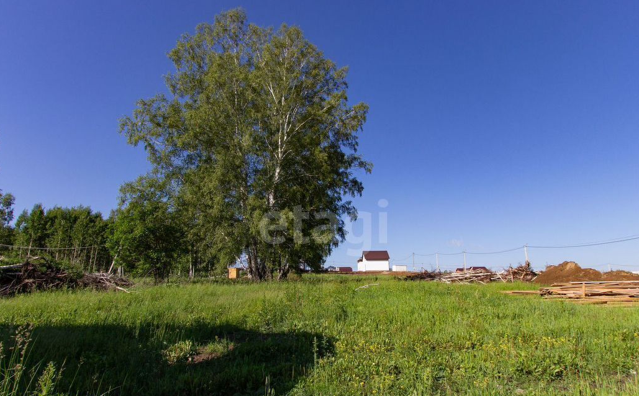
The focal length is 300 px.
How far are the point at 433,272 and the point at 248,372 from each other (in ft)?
84.0

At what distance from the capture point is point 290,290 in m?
11.8

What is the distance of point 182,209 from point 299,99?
9911mm

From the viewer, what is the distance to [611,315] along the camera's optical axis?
821 cm

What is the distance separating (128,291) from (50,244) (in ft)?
121

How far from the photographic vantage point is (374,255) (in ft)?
229

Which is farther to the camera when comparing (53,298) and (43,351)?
(53,298)

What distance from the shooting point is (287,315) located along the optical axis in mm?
7842

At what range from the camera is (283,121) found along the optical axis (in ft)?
62.4

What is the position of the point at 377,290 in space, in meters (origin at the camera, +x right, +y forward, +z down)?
(2.73, 13.83, 4.30)

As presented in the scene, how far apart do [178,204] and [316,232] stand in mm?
8399

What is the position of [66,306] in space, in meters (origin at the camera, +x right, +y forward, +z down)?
(-6.59, 7.87, 2.84)

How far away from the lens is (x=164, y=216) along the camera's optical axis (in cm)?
1770

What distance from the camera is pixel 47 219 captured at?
38.7 m

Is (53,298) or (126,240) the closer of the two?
(53,298)

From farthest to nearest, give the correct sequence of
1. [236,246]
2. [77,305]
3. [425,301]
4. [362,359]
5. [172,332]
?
[236,246] > [425,301] > [77,305] > [172,332] > [362,359]

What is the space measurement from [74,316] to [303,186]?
1417 cm

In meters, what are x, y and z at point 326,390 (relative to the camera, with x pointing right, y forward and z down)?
(0.10, 3.78, 2.46)

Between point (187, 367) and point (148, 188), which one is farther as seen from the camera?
point (148, 188)

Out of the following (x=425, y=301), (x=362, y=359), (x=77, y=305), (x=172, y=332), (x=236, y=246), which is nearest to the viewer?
(x=362, y=359)

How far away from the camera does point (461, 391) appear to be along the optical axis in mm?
3735

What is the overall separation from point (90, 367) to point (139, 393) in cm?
126

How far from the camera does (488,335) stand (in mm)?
6117
